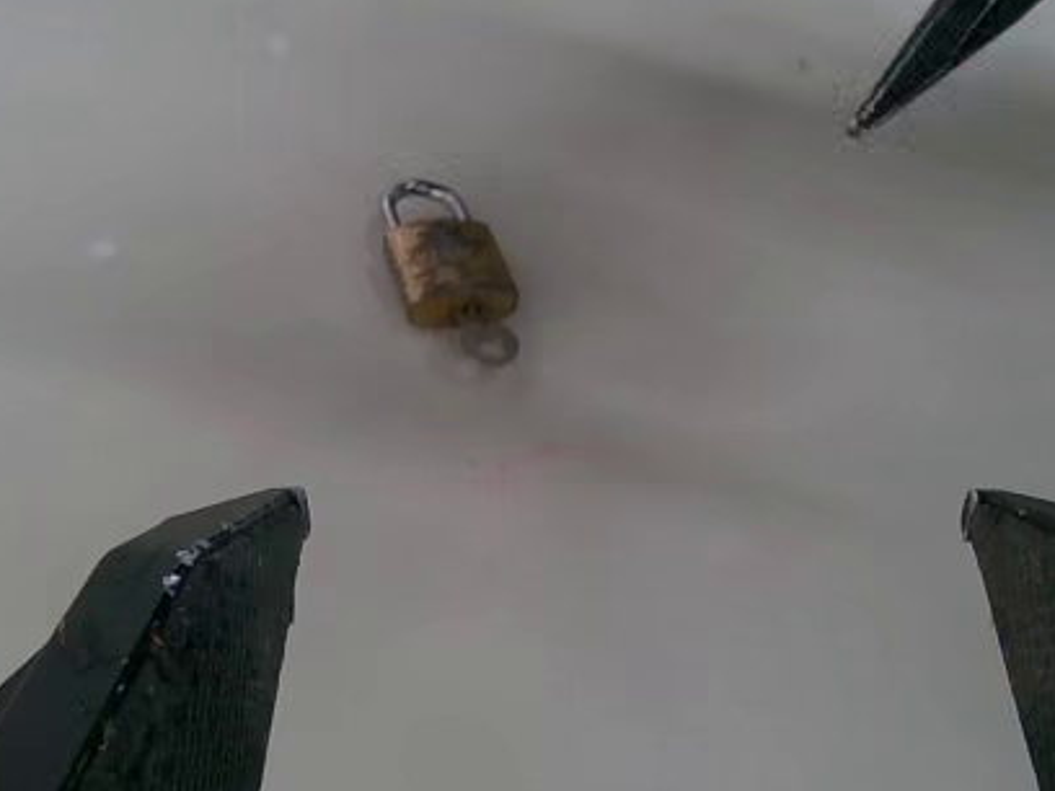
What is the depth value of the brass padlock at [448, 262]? approx. 0.211 meters
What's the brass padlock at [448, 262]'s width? approx. 0.023 meters
